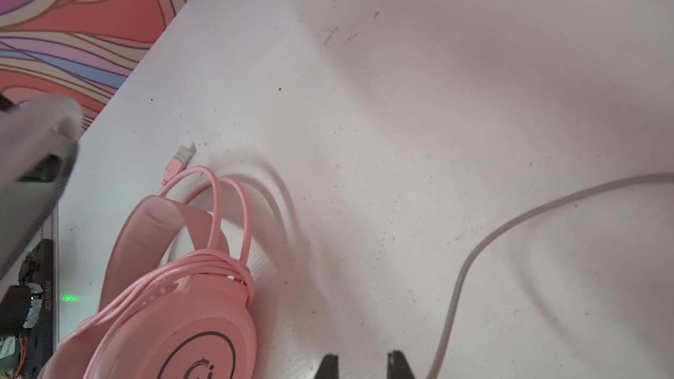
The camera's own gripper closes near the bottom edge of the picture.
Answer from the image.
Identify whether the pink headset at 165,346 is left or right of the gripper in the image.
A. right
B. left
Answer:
B.
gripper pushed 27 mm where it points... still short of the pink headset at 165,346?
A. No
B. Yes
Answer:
B.
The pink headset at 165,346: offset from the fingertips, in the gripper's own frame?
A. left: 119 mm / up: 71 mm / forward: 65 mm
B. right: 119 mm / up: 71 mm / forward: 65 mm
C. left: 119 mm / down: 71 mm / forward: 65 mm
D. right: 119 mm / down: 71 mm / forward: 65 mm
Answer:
C.
